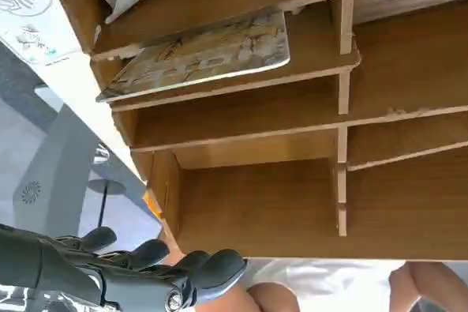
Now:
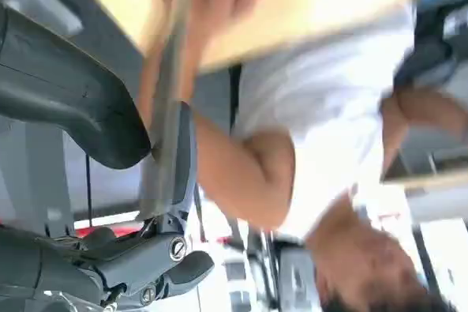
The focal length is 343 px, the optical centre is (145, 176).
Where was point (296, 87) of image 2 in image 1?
hidden
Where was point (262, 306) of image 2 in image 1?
out of view
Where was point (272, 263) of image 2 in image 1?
out of view
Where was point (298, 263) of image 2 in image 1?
out of view
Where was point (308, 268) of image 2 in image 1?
out of view
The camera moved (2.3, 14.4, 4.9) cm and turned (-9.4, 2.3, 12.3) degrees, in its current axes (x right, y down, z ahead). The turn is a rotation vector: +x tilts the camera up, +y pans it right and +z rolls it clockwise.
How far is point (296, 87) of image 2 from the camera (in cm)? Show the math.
Match in image 1: hidden, so can't triangulate
Estimated depth ≈ 66.2 cm
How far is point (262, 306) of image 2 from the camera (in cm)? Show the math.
Match in image 1: out of view, so can't triangulate
Estimated depth ≈ 186.8 cm
